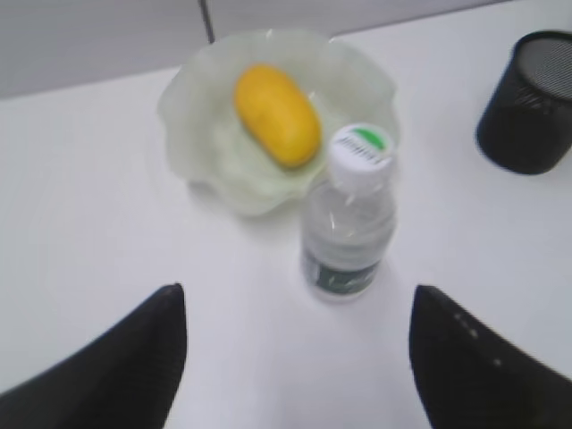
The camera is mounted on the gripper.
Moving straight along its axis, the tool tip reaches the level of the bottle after 13 centimeters.
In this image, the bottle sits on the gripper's right.
